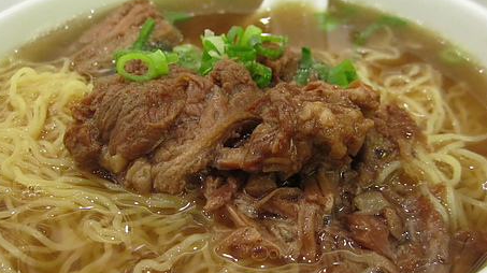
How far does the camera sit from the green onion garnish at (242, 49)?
The depth is 0.222 m.
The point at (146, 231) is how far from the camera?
Estimated at 0.198 m.
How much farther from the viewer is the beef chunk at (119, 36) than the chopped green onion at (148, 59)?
About 0.042 m further away.
